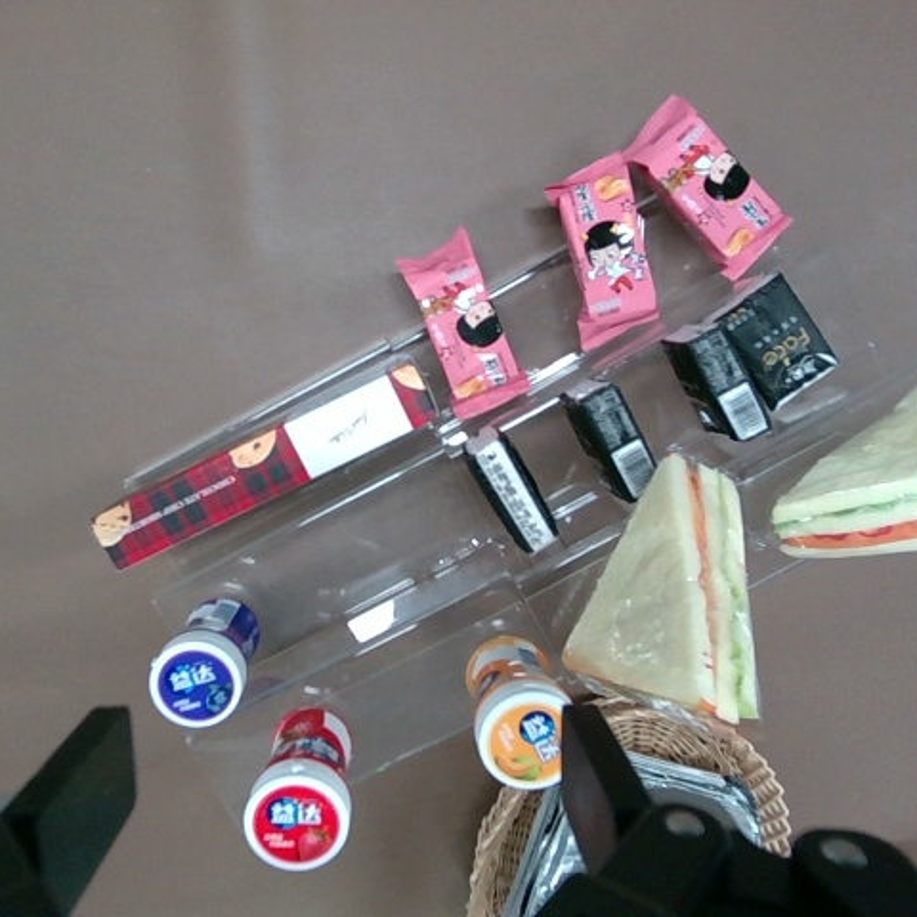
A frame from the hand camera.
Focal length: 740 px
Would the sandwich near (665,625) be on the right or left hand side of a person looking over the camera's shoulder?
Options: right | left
right
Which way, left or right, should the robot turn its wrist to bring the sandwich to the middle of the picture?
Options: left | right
right
